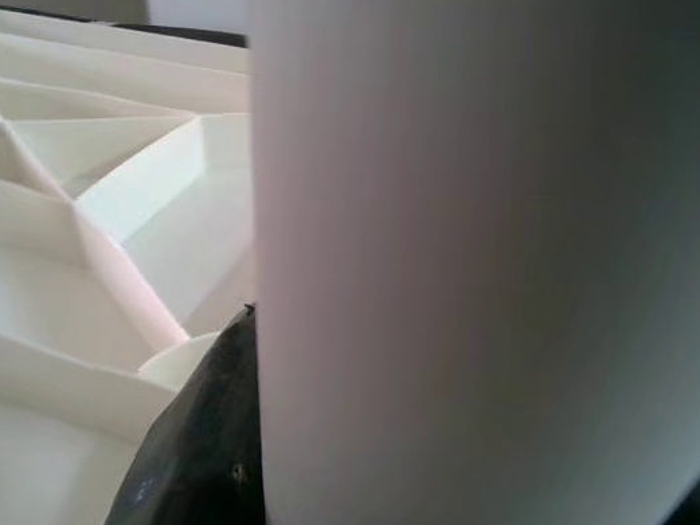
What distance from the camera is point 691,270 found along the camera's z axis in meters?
0.05

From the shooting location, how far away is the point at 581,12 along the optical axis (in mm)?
38

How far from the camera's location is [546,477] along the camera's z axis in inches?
2.21

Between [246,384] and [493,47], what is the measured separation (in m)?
0.05

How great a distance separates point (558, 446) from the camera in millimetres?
54

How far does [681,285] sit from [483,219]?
1.9 cm

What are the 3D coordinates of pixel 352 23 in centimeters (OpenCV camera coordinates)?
(0.0, -1.9, 4.3)

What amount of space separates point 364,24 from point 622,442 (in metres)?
0.05

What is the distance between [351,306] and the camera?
0.05 metres

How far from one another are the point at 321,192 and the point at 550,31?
23mm

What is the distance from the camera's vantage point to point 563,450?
55mm

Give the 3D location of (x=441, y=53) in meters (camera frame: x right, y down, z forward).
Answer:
(0.007, -0.016, 0.042)

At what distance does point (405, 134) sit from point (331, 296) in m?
0.02

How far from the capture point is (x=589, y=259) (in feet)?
0.15

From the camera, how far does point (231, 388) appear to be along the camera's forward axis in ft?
0.21

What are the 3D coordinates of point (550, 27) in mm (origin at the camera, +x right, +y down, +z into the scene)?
(14, -17, 38)

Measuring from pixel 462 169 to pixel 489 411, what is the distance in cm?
2.4

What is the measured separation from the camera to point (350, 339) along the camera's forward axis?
0.06 meters
